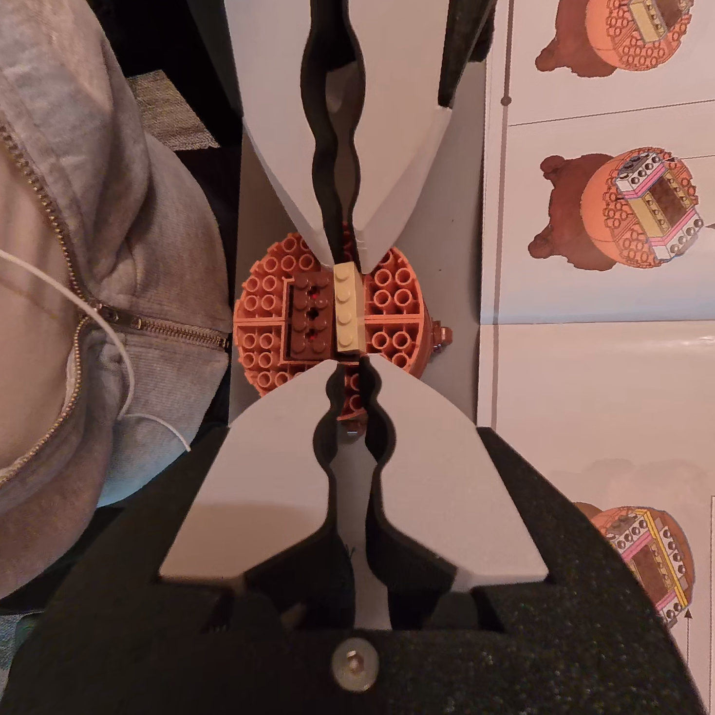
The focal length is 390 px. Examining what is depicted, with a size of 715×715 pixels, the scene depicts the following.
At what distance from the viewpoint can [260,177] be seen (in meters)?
0.239

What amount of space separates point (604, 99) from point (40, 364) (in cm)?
27.2

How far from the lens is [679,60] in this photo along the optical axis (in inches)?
7.36

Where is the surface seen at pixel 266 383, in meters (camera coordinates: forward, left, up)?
(0.165, 0.038, -0.012)

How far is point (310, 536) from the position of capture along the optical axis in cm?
6.6

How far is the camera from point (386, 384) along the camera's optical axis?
11.0 cm

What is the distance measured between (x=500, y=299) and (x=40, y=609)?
39.3 cm

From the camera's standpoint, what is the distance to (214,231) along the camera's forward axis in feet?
0.901

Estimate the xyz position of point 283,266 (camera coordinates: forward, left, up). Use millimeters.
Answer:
(166, 31, 36)

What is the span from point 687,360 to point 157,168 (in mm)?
300

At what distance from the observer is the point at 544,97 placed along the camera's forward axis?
0.201m

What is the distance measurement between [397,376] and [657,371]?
13.2cm

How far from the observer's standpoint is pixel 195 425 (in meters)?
0.258

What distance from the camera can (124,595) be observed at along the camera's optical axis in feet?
0.187

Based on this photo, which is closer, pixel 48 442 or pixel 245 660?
pixel 245 660

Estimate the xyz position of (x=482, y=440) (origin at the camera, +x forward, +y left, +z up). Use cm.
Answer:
(8.9, -2.9, -2.0)

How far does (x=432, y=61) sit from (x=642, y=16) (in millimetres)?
158

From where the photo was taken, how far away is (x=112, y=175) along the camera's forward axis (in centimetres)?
19.1

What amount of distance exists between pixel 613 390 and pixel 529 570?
0.474 ft
